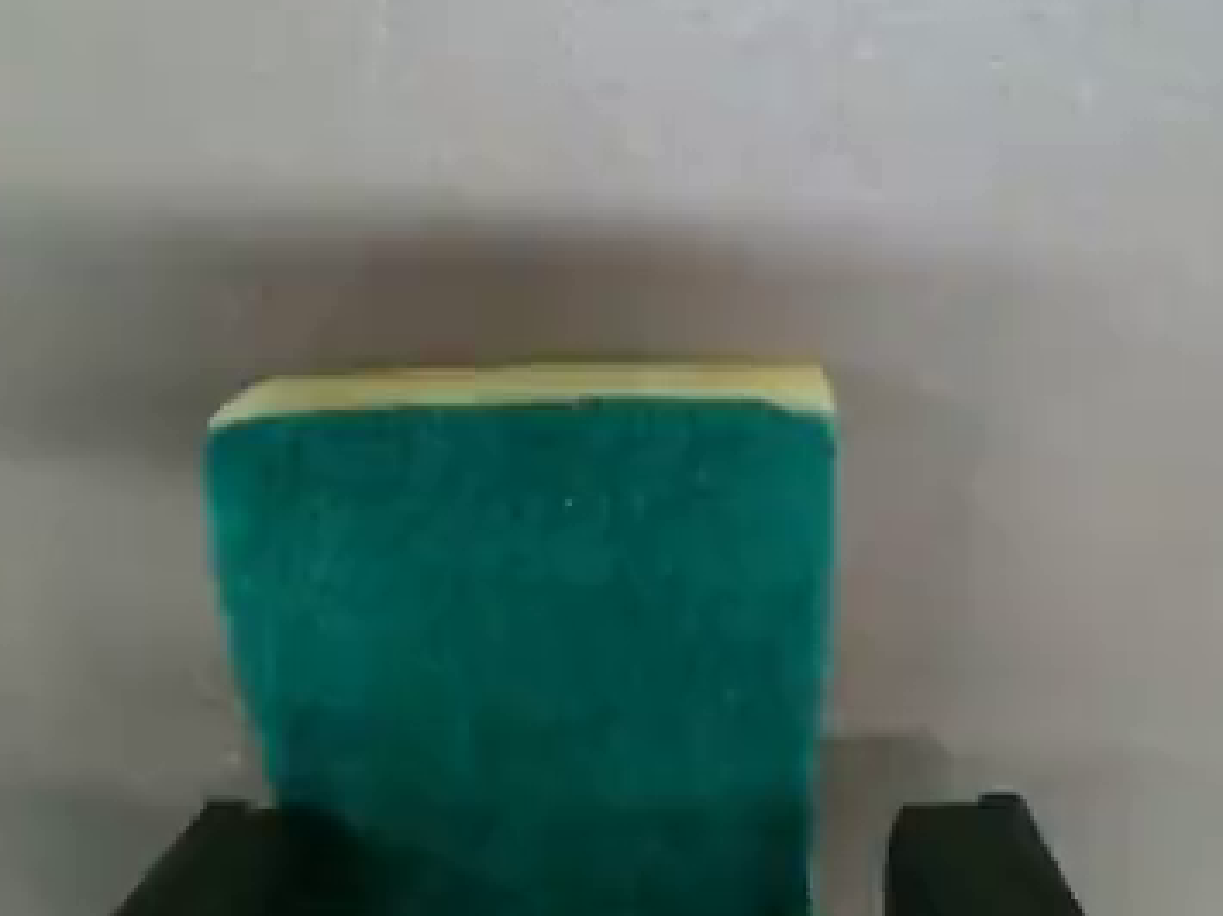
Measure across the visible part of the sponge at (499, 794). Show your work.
True span ≈ 5.8 cm
Endpoints: (280, 797), (810, 792)
Apparent span = √((810 - 280)² + (797 - 792)²) = 530 px
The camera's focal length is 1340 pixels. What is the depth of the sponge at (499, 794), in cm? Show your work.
Depth = focal length · true span / apparent span = 1340 · 5.8 / 530 = 14.7 cm
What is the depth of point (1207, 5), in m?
0.160
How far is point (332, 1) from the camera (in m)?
0.154
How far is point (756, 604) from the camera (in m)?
0.140
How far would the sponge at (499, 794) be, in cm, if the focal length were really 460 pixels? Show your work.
Depth = focal length · true span / apparent span = 460 · 5.8 / 530 = 5.0 cm
